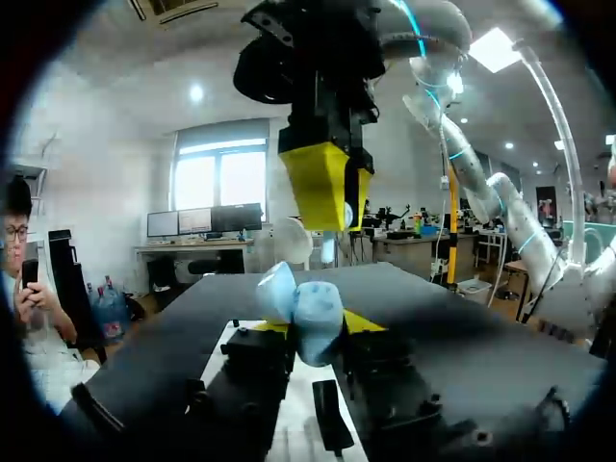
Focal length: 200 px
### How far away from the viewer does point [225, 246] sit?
6.1 ft

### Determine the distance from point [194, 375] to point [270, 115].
10.2 ft

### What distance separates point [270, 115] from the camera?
8.3 ft

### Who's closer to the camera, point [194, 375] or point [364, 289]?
point [194, 375]

